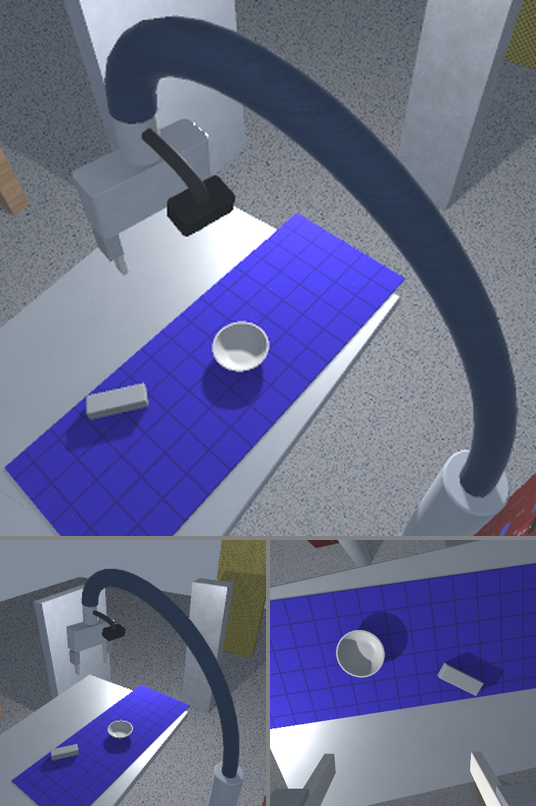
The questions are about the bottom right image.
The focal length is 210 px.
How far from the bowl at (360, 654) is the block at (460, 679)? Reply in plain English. A straight line from the block at (460, 679) to the bowl at (360, 654) would be 209 mm long.
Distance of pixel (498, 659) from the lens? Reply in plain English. The camera's distance to pixel (498, 659) comes out to 452 mm.
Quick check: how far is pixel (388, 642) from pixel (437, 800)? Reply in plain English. The direct distance between pixel (388, 642) and pixel (437, 800) works out to 1671 mm.
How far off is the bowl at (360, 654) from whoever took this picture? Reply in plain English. The bowl at (360, 654) sits 435 mm from the camera.
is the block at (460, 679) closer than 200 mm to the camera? Nope.
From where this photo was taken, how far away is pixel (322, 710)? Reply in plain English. Along the camera's viewing axis, pixel (322, 710) is 467 mm out.
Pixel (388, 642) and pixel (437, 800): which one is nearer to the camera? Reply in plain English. Measured from the camera, the closer of pixel (388, 642) and pixel (437, 800) is pixel (388, 642).
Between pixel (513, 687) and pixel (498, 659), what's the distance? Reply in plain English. A string stretched from pixel (513, 687) to pixel (498, 659) would measure 76 mm.
